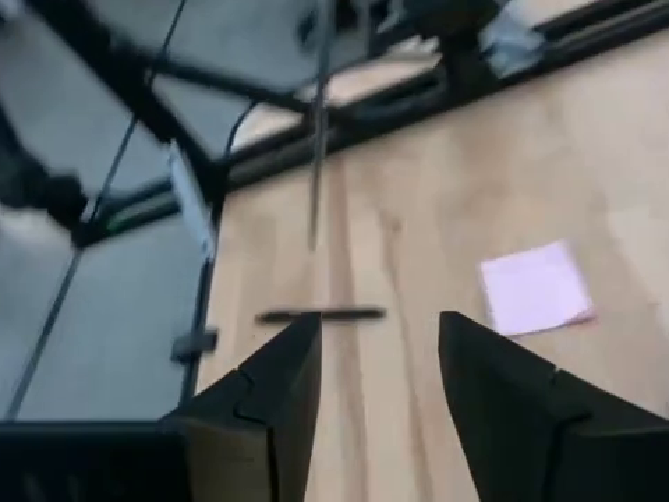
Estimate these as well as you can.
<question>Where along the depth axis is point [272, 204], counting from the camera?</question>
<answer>About 58.4 centimetres.</answer>
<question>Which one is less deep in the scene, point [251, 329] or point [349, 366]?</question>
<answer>Point [349, 366].</answer>
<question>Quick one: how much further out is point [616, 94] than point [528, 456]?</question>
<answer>About 38.9 centimetres.</answer>
